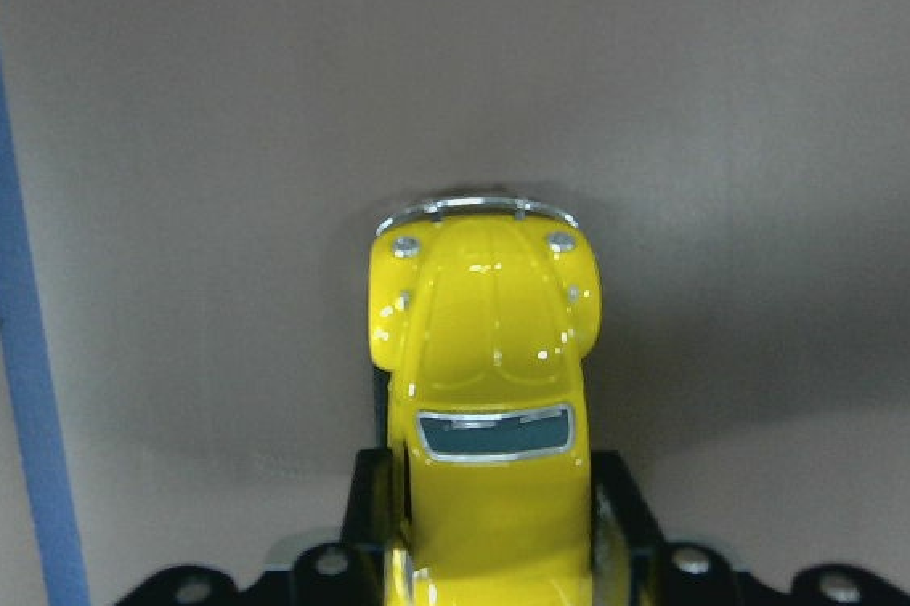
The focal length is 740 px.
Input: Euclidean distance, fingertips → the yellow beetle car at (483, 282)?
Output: roughly 4.8 cm
